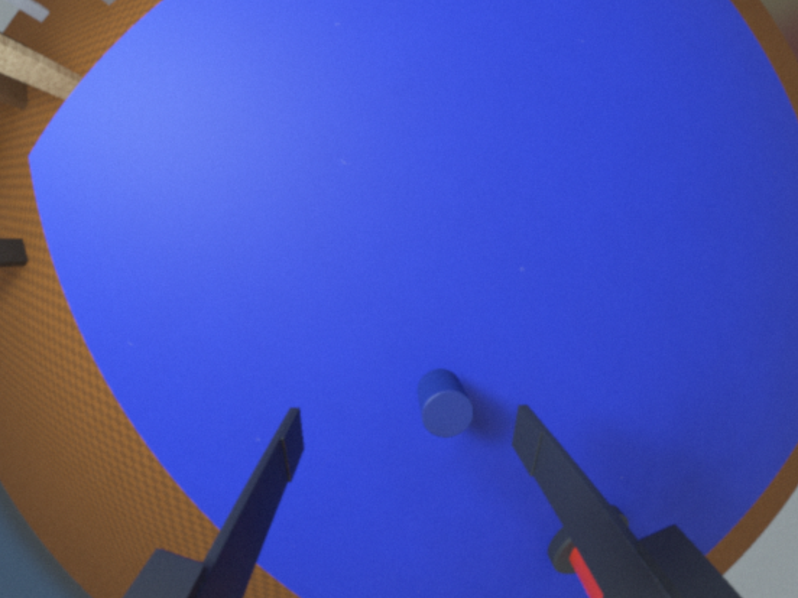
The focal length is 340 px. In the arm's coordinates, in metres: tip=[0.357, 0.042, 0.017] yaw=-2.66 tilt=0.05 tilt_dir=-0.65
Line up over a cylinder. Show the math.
Cylinder: at (444, 403)
Spot straight below the gripper: (404, 367)
Offset right in the picture ≈ 0.022 m
Offset up in the picture ≈ -0.009 m
Picture right, in the arm's axes = (cos(yaw), sin(yaw)) = (cos(-2.66), sin(-2.66)) = (-0.886, -0.463)
Picture up, in the arm's axes = (-sin(yaw), cos(yaw)) = (0.463, -0.886)
Move = offset right * picture right + offset up * picture up = 0.022 * (-0.886, -0.463) + (-0.009) * (0.463, -0.886) = (-0.024, -0.002) m
Goal = tip + move = (0.357, 0.042) + (-0.024, -0.002) = (0.333, 0.040) m
Length of the move = sqrt((-0.024)^2 + (-0.002)^2) = 0.024 m
Already lined up (within 0.02 m)? 0.024 >= 0.02, so no
